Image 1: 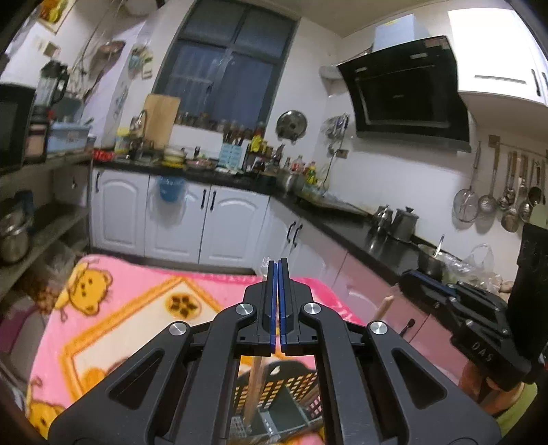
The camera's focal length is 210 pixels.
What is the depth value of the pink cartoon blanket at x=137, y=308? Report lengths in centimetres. Around 36.4cm
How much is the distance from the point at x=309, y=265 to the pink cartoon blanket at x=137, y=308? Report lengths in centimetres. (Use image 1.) Around 75.1cm
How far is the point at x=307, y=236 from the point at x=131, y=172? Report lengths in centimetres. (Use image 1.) Around 111.1cm
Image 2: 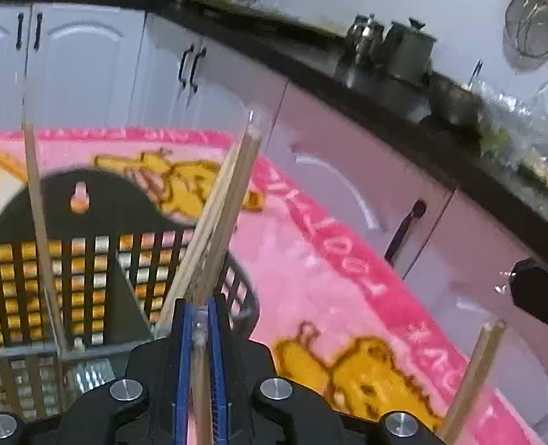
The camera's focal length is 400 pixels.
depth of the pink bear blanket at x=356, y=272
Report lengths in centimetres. Around 49.4cm
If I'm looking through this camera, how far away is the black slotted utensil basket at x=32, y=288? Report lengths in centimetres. Around 21.3cm
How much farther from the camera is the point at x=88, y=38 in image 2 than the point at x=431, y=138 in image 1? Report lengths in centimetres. 32.3cm
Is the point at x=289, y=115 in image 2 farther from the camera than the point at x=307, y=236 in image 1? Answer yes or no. No
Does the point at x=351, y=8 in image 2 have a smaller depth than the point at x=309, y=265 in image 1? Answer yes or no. No
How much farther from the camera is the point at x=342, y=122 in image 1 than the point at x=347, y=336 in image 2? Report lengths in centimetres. 126.4cm
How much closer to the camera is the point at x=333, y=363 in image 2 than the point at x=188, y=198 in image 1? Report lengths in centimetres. 90.7cm
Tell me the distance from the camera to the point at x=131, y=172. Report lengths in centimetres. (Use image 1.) Around 107.0cm
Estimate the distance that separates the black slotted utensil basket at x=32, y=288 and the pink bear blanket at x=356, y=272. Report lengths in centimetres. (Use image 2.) Around 37.8cm
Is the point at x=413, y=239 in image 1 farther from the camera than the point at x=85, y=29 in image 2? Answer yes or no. No
